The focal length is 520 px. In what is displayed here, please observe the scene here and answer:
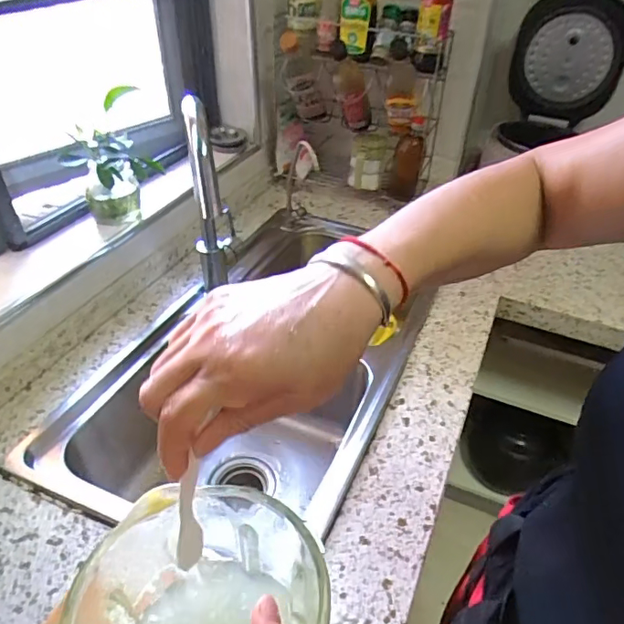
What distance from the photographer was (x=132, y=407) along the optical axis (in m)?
0.76

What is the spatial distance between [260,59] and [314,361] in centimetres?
94.7

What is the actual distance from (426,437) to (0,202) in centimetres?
68.6

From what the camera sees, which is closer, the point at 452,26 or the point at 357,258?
the point at 357,258

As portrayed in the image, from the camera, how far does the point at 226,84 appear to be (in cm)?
111.0

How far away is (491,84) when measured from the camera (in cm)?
123.7

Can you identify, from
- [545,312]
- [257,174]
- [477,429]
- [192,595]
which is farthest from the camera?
[477,429]

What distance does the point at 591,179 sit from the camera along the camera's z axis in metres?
0.33

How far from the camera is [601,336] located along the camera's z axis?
0.90 metres

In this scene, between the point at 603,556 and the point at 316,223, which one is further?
the point at 316,223

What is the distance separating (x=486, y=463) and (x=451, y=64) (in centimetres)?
95.5

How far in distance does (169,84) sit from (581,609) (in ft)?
3.69

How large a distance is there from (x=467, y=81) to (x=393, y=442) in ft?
2.79

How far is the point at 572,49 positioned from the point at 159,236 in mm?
960

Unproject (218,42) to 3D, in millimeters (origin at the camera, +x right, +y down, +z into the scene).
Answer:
(-188, -550, 1089)

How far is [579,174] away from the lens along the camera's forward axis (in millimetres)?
334

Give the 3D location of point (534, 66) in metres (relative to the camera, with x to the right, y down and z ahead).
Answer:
(0.492, -0.542, 1.132)

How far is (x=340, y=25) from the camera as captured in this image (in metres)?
1.01

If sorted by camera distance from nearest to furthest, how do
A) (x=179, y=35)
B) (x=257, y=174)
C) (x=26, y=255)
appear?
(x=26, y=255) → (x=179, y=35) → (x=257, y=174)

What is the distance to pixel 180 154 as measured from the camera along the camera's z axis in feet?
3.52

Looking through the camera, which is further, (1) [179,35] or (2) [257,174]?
(2) [257,174]

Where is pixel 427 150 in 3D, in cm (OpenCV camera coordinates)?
(25.9, -36.1, 115.3)

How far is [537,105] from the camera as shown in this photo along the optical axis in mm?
1151
